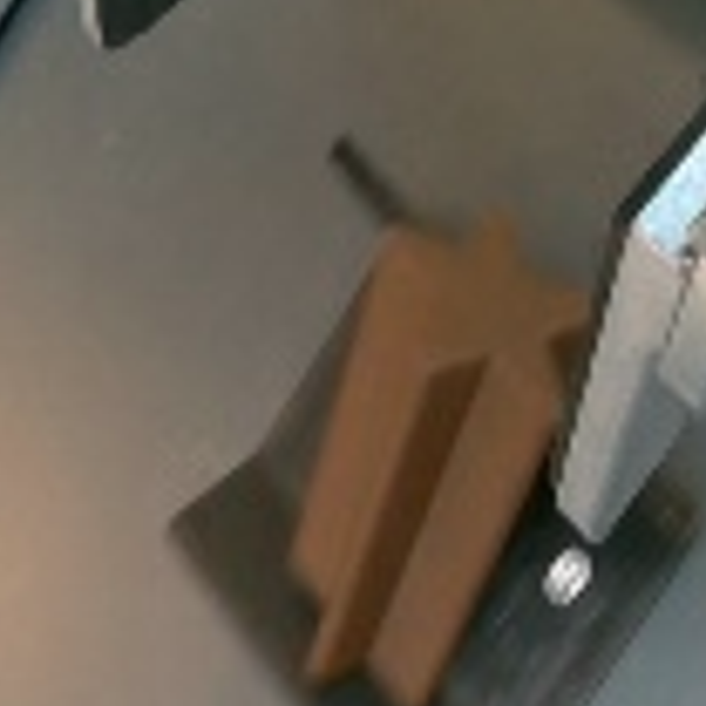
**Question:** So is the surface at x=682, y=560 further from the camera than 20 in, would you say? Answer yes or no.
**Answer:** No

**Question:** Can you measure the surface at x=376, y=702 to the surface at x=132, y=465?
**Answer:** Around 4.6 in

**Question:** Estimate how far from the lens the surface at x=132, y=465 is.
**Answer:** Around 14.8 in

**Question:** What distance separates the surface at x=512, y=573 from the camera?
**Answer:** Around 12.9 in

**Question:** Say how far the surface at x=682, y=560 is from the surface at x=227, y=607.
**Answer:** Around 5.3 in

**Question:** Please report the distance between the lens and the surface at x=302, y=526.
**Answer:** Around 12.4 in

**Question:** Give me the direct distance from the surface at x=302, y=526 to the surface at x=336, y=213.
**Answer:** Around 3.6 in

